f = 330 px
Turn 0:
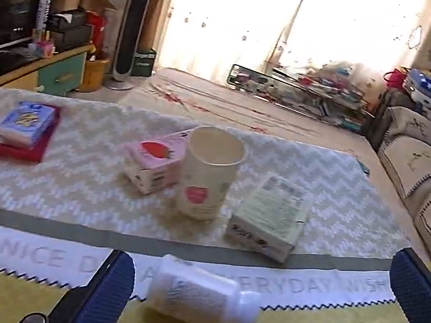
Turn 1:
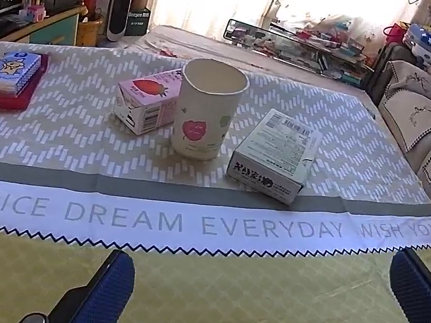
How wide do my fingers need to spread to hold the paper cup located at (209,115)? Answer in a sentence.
Side to side, the width of the paper cup located at (209,115) is about 2.2 inches.

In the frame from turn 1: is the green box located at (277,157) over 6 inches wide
No

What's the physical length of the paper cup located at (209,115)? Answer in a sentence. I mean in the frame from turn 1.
The estimated length of the paper cup located at (209,115) is 4.1 inches.

